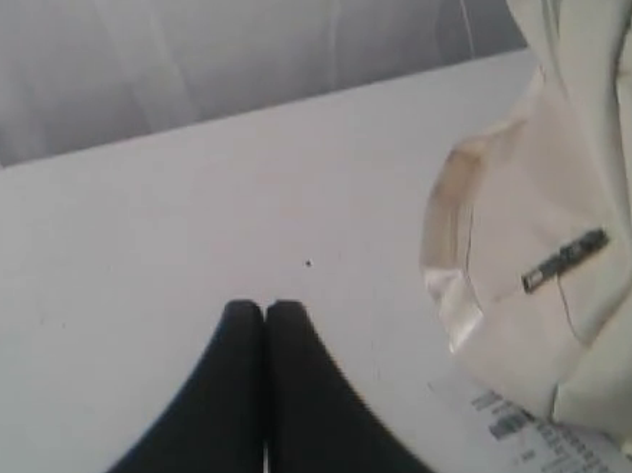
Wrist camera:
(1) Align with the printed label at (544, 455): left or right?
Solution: right
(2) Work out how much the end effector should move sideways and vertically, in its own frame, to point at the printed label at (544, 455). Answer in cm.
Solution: 11.6 right, then 14.1 down
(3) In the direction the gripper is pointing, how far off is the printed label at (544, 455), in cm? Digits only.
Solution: 13.0
